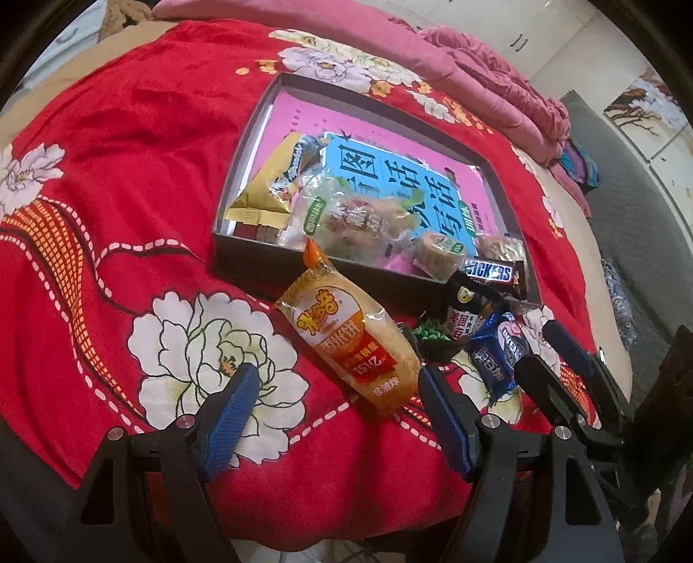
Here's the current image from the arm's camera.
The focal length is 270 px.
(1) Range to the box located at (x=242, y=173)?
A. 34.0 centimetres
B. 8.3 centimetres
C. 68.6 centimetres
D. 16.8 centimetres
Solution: D.
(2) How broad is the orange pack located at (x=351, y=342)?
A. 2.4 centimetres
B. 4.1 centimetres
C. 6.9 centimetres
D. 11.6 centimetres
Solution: B.
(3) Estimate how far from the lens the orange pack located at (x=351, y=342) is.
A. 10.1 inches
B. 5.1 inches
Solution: B.
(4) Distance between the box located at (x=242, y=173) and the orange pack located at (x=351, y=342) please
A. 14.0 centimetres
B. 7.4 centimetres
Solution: A.
